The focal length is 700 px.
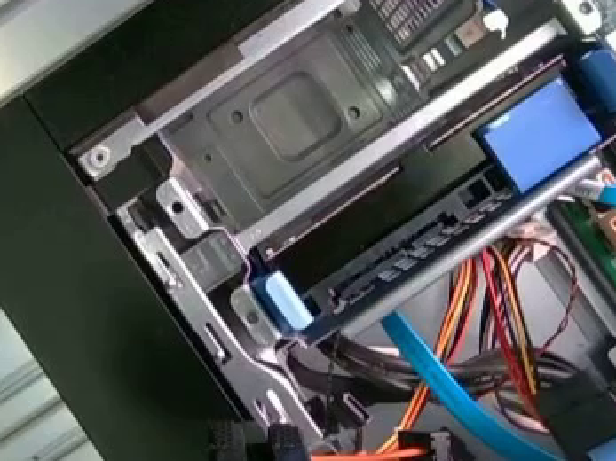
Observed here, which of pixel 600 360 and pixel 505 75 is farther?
pixel 600 360

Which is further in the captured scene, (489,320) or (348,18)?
(348,18)

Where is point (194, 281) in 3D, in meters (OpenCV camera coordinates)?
(-0.029, 0.013, 0.180)

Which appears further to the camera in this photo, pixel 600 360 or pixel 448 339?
pixel 600 360

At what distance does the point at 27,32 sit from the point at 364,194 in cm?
22.7

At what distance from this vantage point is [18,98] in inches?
6.60

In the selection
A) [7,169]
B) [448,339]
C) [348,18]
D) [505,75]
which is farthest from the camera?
[348,18]

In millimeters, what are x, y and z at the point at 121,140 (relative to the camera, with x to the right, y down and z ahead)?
(-48, -23, 177)

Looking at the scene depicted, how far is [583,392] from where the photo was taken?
0.496 feet

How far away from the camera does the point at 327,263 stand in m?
0.20

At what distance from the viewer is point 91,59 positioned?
0.17 metres

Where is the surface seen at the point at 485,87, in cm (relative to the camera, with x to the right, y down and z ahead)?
(4.8, -4.0, 19.9)

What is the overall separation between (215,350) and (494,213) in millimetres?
88

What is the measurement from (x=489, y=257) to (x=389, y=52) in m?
0.11

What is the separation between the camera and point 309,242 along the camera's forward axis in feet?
0.65

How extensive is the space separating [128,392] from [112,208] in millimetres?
47

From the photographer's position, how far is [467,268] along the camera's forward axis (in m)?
0.29

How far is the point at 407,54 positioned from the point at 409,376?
0.474 feet

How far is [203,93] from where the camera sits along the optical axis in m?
0.18

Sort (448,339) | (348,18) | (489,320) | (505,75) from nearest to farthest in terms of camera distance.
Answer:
(505,75), (448,339), (489,320), (348,18)

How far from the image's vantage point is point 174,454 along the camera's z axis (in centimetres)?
17.7

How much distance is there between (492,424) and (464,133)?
9.2cm

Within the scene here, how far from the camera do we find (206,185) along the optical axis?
13.34 inches
